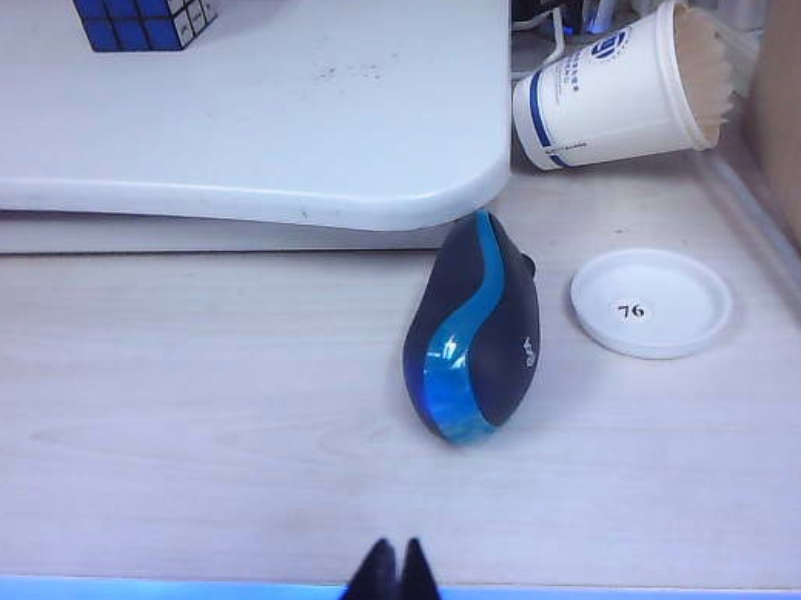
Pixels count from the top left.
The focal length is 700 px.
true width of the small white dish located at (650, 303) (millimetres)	72
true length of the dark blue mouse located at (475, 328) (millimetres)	81
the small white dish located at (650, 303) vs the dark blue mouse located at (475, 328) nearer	dark blue mouse
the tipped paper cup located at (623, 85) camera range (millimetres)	346
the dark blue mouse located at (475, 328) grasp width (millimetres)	48
